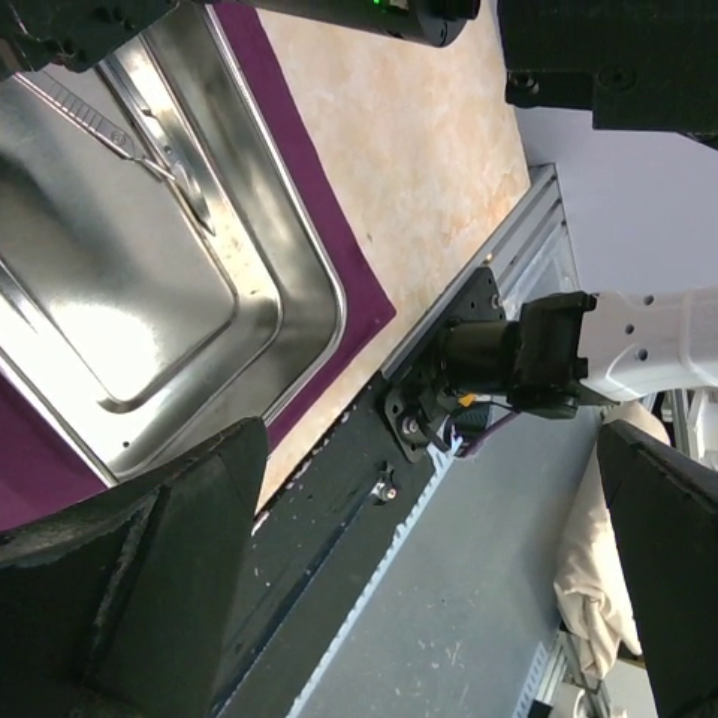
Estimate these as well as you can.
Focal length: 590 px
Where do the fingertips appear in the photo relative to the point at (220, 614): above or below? Above.
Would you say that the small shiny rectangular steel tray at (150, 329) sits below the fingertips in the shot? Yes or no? No.
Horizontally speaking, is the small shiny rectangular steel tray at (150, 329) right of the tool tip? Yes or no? No.
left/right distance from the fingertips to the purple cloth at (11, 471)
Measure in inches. Left 6.8 inches.
